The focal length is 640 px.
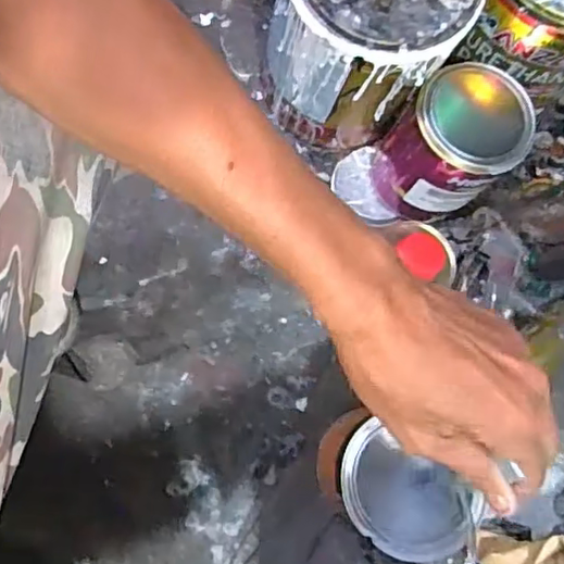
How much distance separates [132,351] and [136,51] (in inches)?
16.83

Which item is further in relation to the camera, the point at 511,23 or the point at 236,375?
the point at 236,375

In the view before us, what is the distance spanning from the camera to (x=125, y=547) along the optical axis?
24.02 inches

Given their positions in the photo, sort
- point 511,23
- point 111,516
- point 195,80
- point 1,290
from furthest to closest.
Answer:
point 111,516 → point 511,23 → point 1,290 → point 195,80

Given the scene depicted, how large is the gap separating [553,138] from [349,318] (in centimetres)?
54.5

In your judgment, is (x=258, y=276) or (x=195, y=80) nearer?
(x=195, y=80)

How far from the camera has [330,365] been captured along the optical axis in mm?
644

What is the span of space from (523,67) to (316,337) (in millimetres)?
317

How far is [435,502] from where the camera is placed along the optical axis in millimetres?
560

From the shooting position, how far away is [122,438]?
2.046 feet

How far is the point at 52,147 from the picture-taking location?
1.010 feet

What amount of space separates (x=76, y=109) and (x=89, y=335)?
41.3 cm

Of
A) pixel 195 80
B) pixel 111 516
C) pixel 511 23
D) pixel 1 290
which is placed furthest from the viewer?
pixel 111 516

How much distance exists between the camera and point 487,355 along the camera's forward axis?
12.13 inches

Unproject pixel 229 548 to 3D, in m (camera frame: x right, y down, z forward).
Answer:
(-0.051, 0.246, 0.612)

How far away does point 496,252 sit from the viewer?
61.9 cm

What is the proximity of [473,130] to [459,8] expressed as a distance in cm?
21.8

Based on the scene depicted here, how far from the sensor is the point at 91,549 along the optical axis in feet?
1.987

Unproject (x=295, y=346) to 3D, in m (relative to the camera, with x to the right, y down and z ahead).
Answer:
(0.011, 0.062, 0.650)

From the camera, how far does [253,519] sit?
2.021 ft

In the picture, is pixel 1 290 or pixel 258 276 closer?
pixel 1 290

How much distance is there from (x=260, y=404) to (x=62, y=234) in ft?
1.155

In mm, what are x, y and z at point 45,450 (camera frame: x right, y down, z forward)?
(-229, 161, 612)
